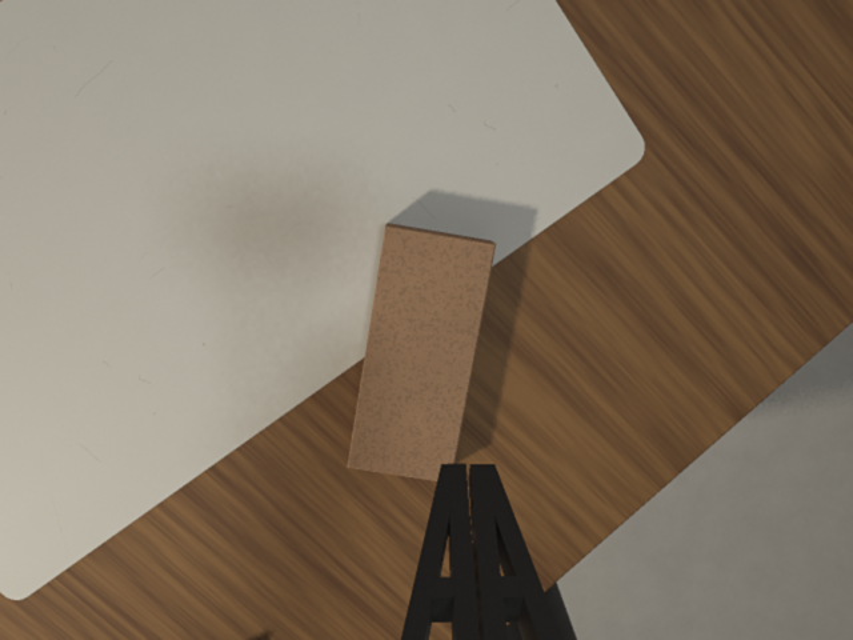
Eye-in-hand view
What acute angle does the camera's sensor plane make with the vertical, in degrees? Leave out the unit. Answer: 79
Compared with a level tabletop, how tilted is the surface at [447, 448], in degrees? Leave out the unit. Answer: 0
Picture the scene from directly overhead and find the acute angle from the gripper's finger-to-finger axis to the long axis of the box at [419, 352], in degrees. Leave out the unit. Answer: 81
